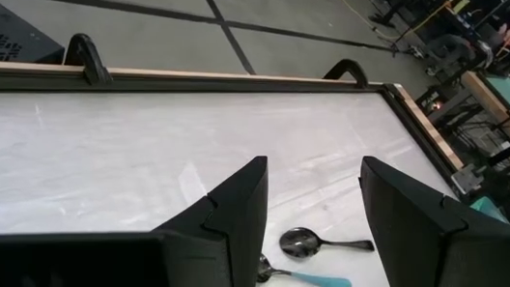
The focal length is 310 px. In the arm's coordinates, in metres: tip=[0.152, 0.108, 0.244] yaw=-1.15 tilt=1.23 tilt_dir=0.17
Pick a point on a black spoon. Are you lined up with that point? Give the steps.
Black spoon: pixel (300, 243)
Going straight down, the gripper lands: below the picture
Offset right in the picture ≈ 0.178 m
Offset up in the picture ≈ 0.111 m
Picture right, in the arm's axes = (cos(yaw), sin(yaw)) = (cos(-1.15), sin(-1.15)) = (0.408, -0.913)
Picture up, in the arm's axes = (-sin(yaw), cos(yaw)) = (0.913, 0.408)
Move = offset right · picture right + offset up · picture up = 0.178 · (0.408, -0.913) + 0.111 · (0.913, 0.408) = (0.174, -0.117) m
Target = tip + move = (0.152, 0.108) + (0.174, -0.117) = (0.326, -0.009) m
Length of the move = √(0.174² + (-0.117)²) = 0.210 m
Lined up (within 0.02 m)? 0.210 ≥ 0.02, so no
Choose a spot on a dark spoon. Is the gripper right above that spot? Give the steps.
Dark spoon: pixel (267, 271)
Going straight down, the gripper lands: below the picture
Offset right in the picture ≈ 0.129 m
Offset up in the picture ≈ 0.067 m
Picture right, in the arm's axes = (cos(yaw), sin(yaw)) = (cos(-1.15), sin(-1.15)) = (0.408, -0.913)
Picture up, in the arm's axes = (-sin(yaw), cos(yaw)) = (0.913, 0.408)
Move = offset right · picture right + offset up · picture up = 0.129 · (0.408, -0.913) + 0.067 · (0.913, 0.408) = (0.114, -0.090) m
Target = tip + move = (0.152, 0.108) + (0.114, -0.090) = (0.266, 0.018) m
Length of the move = √(0.114² + (-0.090)²) = 0.145 m
Lined up (within 0.02 m)? 0.145 ≥ 0.02, so no
